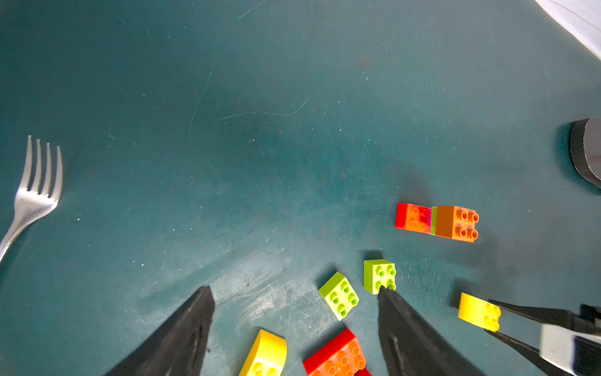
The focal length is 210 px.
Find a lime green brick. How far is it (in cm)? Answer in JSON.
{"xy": [336, 291], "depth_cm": 23.2}
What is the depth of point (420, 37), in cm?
30.8
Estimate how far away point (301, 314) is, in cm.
23.4
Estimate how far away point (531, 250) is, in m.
0.356
